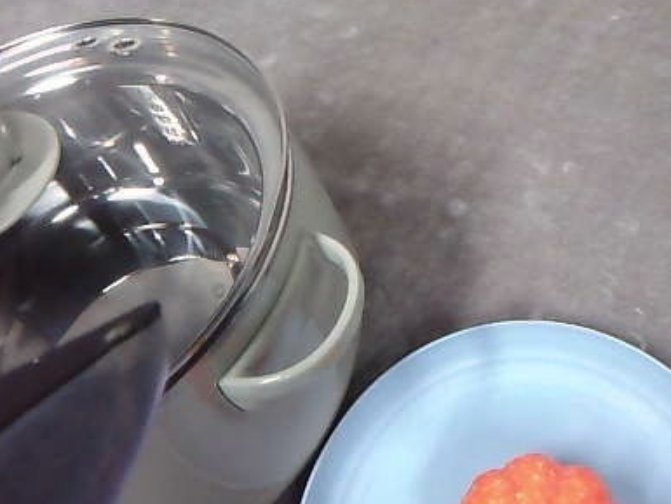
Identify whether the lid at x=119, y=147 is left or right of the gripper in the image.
Left, as far as I can tell.

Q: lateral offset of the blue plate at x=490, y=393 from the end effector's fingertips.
2.4 centimeters to the right, approximately.

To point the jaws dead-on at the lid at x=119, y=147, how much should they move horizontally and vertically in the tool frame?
Move the gripper 17.6 centimeters to the left and 7.1 centimeters down.

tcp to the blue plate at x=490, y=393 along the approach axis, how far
Looks like 21.1 centimeters.

